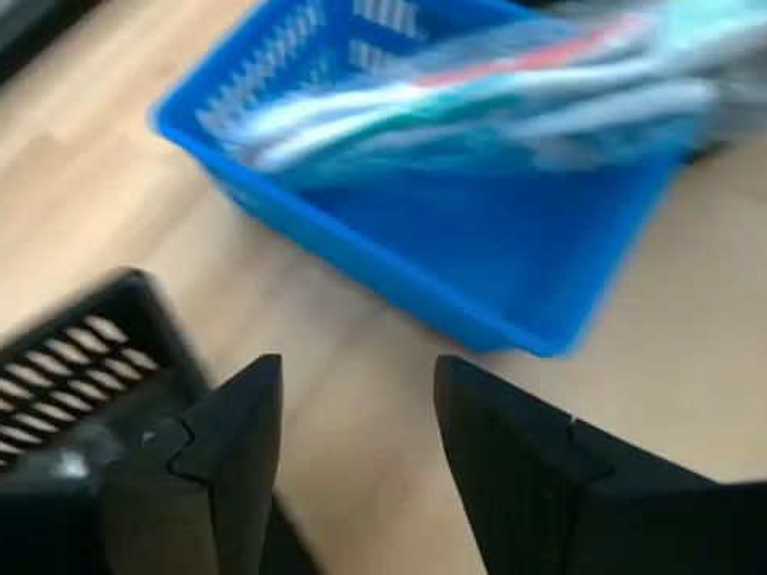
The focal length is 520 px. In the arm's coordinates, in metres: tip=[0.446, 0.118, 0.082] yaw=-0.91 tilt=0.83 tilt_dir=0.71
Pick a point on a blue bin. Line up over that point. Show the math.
Blue bin: at (492, 253)
Spot straight below the gripper: (357, 452)
Offset right in the picture ~ 0.058 m
Offset up in the picture ~ 0.076 m
Picture right, in the arm's axes = (cos(yaw), sin(yaw)) = (cos(-0.91), sin(-0.91)) = (0.614, -0.790)
Picture up, in the arm's axes = (-sin(yaw), cos(yaw)) = (0.790, 0.614)
Move = offset right * picture right + offset up * picture up = 0.058 * (0.614, -0.790) + 0.076 * (0.790, 0.614) = (0.096, 0.001) m
New position = tip + move = (0.446, 0.118) + (0.096, 0.001) = (0.542, 0.119) m
Length of the move = sqrt(0.096**2 + 0.001**2) = 0.096 m
Already lined up (within 0.02 m)? 0.096 >= 0.02, so no
